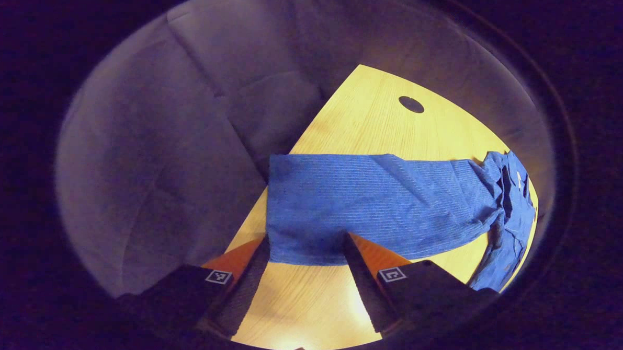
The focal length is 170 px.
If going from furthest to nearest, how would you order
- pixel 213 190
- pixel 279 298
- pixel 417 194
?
pixel 213 190 → pixel 417 194 → pixel 279 298

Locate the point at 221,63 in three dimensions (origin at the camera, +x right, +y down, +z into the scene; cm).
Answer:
(-20.4, -29.6, 26.2)

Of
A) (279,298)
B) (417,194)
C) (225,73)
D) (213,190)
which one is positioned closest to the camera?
(279,298)

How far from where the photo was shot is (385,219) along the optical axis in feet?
0.569

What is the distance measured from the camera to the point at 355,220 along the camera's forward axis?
0.174 m

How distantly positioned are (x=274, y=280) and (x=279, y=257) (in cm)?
3.3

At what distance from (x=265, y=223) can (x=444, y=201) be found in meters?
0.243

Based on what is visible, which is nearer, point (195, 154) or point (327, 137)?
point (327, 137)

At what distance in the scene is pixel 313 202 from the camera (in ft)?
0.613

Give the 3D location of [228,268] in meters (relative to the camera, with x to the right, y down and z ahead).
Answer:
(-0.052, 0.068, 0.082)

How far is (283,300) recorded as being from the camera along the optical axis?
0.130 metres

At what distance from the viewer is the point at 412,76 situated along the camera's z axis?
0.929 feet

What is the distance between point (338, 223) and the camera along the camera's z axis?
17.3 centimetres

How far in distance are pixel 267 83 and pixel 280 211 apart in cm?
39.9

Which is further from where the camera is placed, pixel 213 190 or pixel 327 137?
pixel 213 190

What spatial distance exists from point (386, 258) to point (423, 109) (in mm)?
339

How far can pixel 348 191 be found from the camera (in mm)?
193

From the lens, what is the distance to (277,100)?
45.1cm

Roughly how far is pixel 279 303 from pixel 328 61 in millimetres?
559

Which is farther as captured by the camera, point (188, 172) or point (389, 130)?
point (188, 172)

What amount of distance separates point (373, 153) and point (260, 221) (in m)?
0.181

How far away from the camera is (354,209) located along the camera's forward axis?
0.182m

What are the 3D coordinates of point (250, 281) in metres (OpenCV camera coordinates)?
(-0.039, 0.079, 0.083)
